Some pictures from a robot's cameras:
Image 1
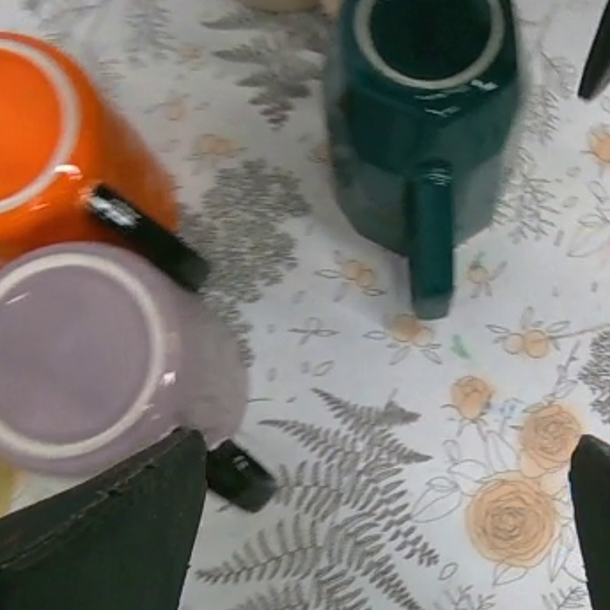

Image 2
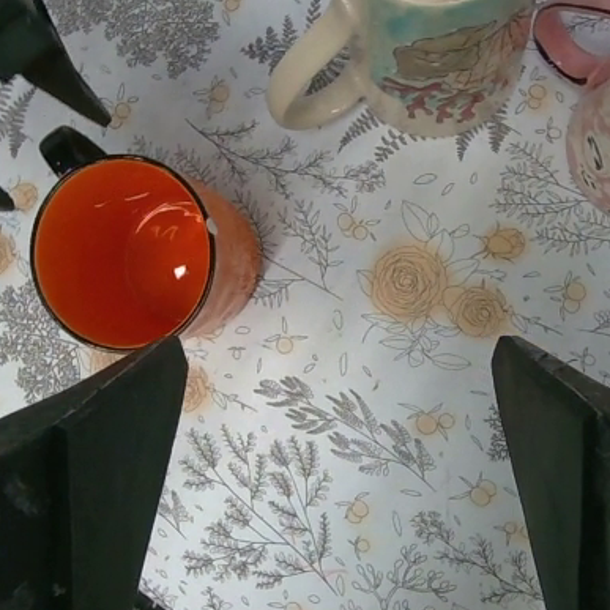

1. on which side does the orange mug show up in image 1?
left
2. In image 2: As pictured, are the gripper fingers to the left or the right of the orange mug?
right
